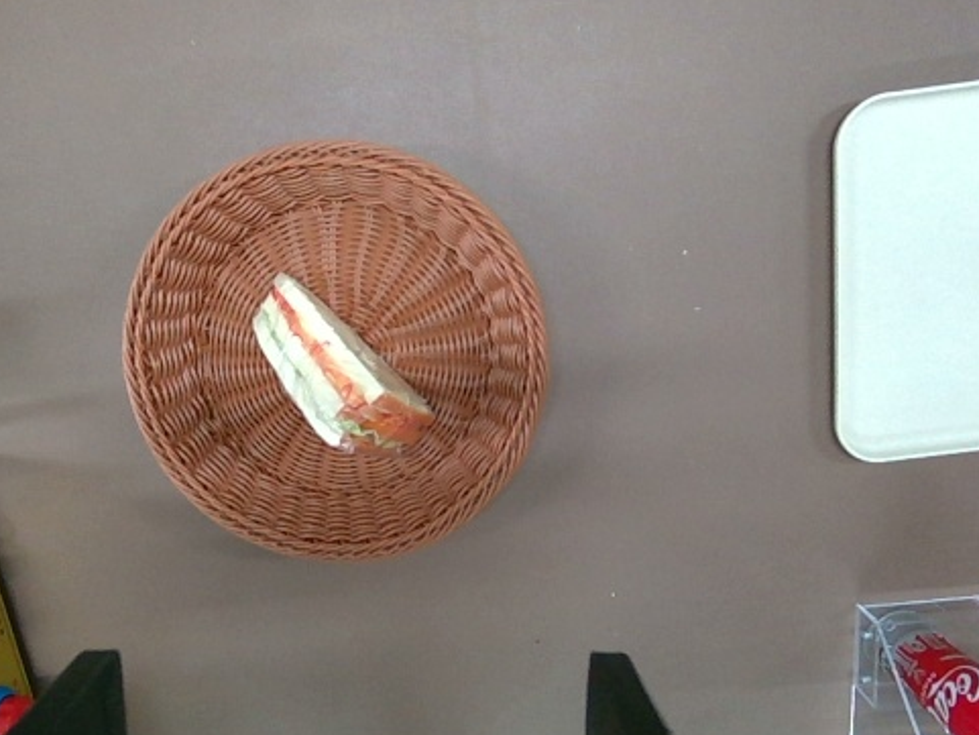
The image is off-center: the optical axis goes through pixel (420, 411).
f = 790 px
in camera coordinates (x right, y up, z forward), what is the position of the sandwich? use inches.
[-1.9, 1.1, 19.3]
